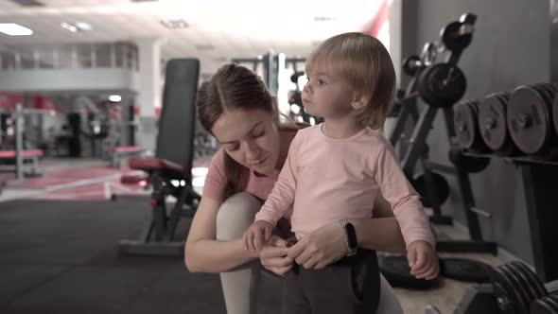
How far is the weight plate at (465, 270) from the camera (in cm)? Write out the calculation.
Edge pixels: (440, 267), (491, 272)
Actual size: about 22.8 cm
Size in pixels = sqrt((491 - 440)^2 + (272 - 267)^2) = 51 px
Focal length: about 420 px
Distance from the camera = focal length * actual size / size in pixels = 420 * 22.8 / 51 = 187.8 cm
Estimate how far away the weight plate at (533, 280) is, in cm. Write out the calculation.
Edge pixels: (519, 260), (538, 298)
Actual size: about 9.8 cm
Size in pixels = sqrt((538 - 519)^2 + (298 - 260)^2) = 42 px
Distance from the camera = focal length * actual size / size in pixels = 420 * 9.8 / 42 = 98.0 cm
